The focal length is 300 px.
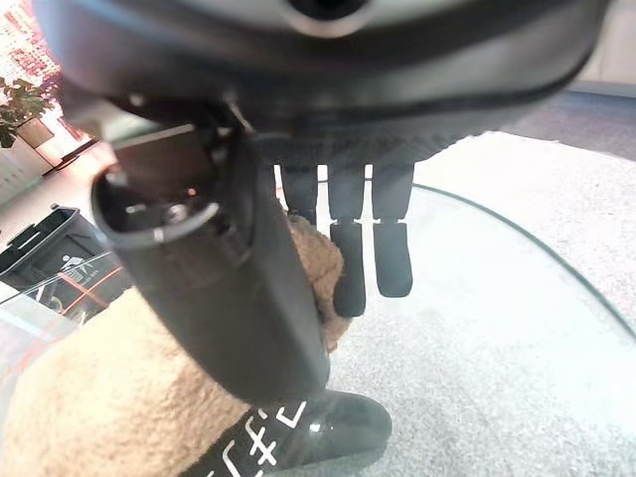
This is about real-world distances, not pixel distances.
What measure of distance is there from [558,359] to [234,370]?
481 millimetres

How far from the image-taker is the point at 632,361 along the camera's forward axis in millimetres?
358

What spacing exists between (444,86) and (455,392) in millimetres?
469

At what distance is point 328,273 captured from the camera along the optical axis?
102 mm

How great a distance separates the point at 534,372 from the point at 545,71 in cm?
46.8

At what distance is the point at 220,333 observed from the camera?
0.059m

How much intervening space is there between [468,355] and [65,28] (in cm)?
51.3

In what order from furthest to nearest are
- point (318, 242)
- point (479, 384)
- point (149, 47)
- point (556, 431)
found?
point (479, 384) > point (556, 431) > point (318, 242) > point (149, 47)

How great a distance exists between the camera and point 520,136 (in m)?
0.767

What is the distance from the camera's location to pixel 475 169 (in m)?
0.734

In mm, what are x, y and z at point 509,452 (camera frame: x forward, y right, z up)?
(354, 228, -243)

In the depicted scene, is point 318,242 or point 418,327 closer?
point 318,242

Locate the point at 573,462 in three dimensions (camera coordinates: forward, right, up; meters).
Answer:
(0.322, 0.281, -0.235)

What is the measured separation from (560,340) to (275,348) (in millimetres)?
491

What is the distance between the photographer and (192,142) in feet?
0.152

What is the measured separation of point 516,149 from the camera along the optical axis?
726mm

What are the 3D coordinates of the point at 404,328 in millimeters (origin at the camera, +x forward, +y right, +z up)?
(515, 150, -137)

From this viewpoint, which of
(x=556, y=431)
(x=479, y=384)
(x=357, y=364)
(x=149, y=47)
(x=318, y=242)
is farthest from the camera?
(x=357, y=364)

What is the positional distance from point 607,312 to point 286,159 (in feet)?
1.748

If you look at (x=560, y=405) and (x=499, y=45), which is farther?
(x=560, y=405)

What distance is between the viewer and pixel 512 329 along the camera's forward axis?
441 millimetres

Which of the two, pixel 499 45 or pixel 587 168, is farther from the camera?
pixel 587 168

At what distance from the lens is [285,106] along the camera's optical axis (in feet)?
0.164
